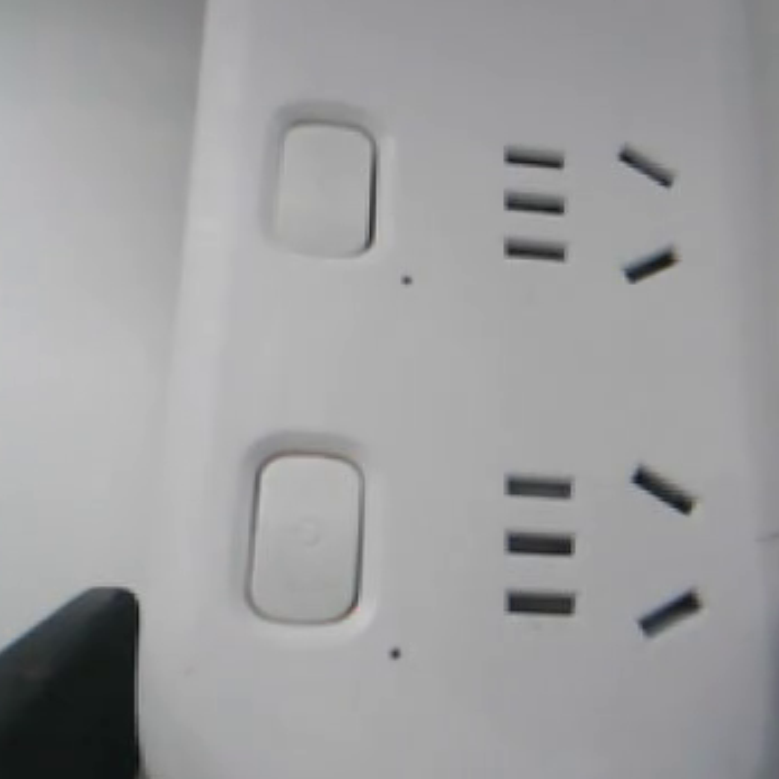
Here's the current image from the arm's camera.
Going straight to the end switch from the power strip, does the wrist move toward the image's left or right side?
(a) left
(b) right

a

If a robot mixed up left and right and fetched what it thought was the left one of the end switch and the power strip in this image, which would it bring, the end switch or the power strip?
(a) the end switch
(b) the power strip

b

If the robot collected items in top-down order as shown in the photo, which of the end switch or the power strip would be collected earlier?
(a) the end switch
(b) the power strip

a

